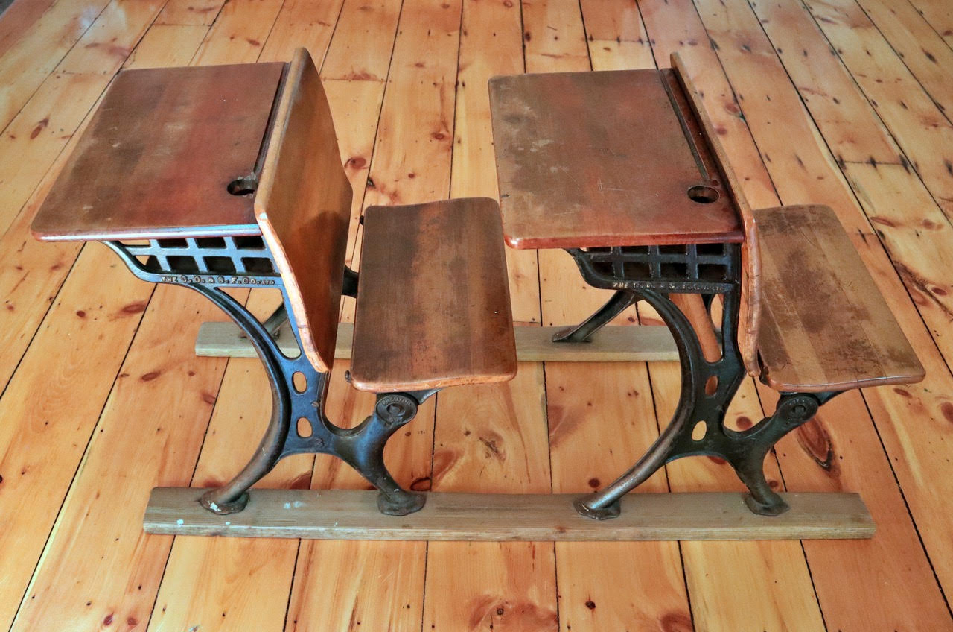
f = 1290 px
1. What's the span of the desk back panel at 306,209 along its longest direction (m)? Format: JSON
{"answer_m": 0.51}
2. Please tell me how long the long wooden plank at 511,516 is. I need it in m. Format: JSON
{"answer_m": 1.30}
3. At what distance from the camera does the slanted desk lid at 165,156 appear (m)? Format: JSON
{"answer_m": 2.04}
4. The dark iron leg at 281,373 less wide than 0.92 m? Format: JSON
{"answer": true}
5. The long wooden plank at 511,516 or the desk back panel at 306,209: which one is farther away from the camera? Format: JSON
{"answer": "long wooden plank"}
